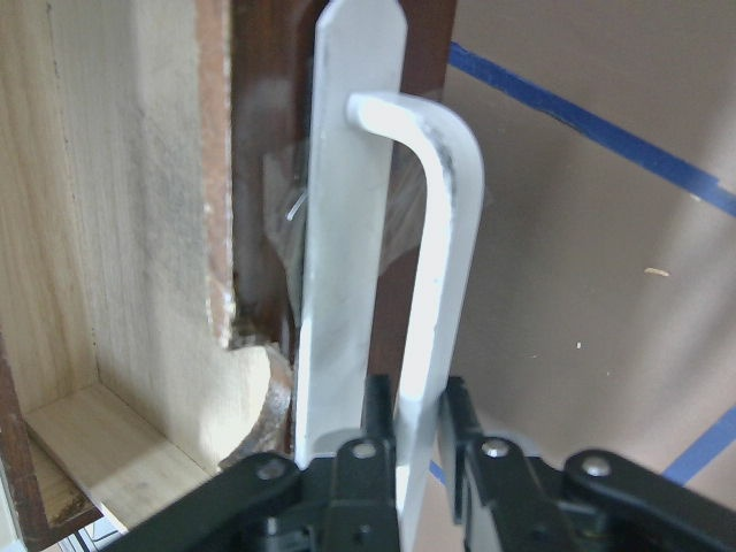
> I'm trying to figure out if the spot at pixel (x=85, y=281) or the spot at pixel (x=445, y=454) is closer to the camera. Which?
spot at pixel (x=445, y=454)
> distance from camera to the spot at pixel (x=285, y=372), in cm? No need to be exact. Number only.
14
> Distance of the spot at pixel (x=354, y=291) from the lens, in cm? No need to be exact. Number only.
14
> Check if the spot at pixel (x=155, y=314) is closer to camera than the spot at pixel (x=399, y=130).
no
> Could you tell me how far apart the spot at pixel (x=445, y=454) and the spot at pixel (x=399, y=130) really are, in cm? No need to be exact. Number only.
8
